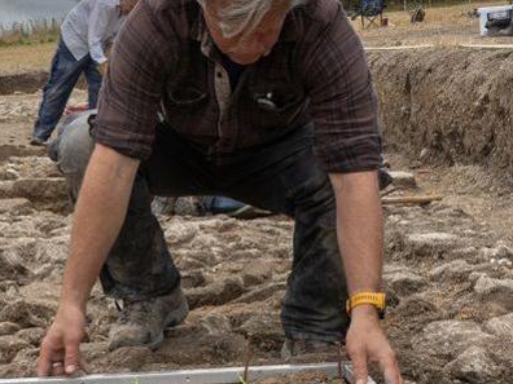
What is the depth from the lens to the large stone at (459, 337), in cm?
362.9
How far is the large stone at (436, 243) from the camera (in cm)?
530.1
